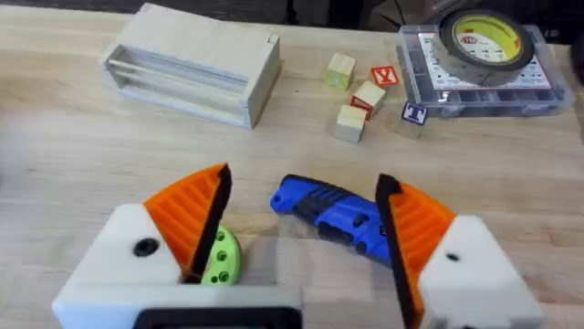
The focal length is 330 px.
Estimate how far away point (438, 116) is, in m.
0.416
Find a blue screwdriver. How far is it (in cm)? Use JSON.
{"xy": [333, 212], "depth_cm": 32.1}
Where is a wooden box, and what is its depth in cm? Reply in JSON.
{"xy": [196, 66], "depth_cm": 38.5}
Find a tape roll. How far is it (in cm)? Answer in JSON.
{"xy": [479, 55], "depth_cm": 42.6}
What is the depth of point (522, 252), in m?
0.346
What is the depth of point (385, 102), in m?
0.433
